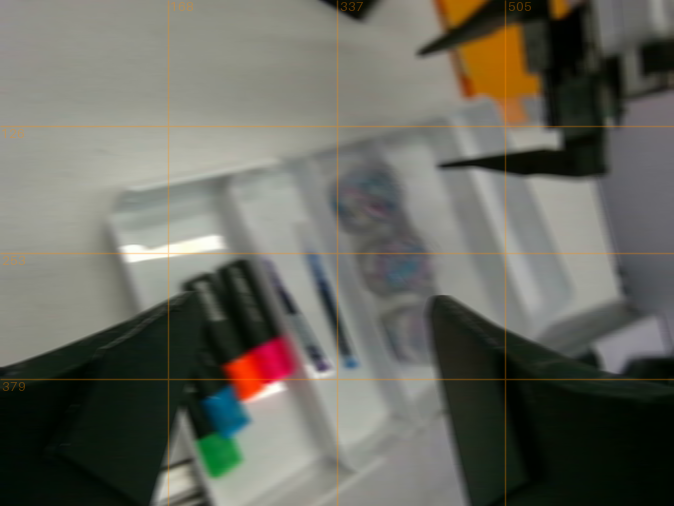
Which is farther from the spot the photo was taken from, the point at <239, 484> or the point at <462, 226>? the point at <462, 226>
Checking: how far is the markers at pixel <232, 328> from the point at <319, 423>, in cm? ~11.2 centimeters
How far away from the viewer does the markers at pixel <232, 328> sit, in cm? ~32.7 centimeters
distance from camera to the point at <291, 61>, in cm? ~41.1 centimeters
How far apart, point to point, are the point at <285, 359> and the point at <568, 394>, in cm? ~29.6 centimeters
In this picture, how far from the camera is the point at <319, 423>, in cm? ~35.1 centimeters
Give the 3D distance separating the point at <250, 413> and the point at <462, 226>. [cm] ~31.0 centimeters
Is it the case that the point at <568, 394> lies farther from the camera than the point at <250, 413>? no
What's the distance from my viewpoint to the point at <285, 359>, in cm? ~34.3 centimeters
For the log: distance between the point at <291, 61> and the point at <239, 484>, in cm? ~38.6 centimeters
